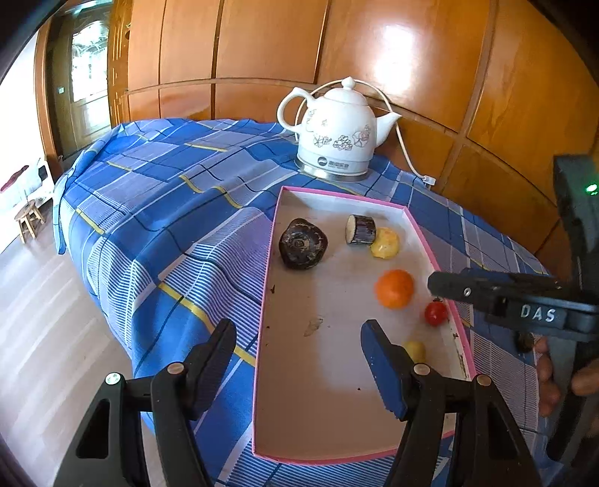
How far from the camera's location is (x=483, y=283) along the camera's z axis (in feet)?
0.348

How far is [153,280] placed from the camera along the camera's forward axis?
19.9 centimetres

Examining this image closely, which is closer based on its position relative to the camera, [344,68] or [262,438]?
[262,438]

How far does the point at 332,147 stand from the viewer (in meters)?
0.364

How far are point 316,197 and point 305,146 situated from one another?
151mm

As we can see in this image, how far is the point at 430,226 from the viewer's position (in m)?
0.351

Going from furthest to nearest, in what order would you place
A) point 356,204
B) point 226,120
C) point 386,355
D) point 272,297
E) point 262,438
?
1. point 226,120
2. point 356,204
3. point 272,297
4. point 262,438
5. point 386,355

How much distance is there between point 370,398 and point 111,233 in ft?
1.129

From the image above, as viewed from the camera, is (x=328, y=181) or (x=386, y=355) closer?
(x=386, y=355)

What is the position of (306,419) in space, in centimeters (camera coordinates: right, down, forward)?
(0.7, 11.5, 13.9)

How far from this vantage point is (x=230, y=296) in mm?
207

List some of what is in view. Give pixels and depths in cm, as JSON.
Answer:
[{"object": "white kettle", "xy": [337, 131], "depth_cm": 34.4}]

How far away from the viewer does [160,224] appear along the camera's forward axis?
0.248 m

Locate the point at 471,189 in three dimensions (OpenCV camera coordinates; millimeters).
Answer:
(442, -182, 438)

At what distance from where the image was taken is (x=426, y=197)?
0.435 metres

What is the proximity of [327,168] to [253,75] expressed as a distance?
1.470 ft

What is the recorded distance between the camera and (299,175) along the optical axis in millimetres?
398

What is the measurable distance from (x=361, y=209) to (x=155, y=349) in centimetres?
31.1
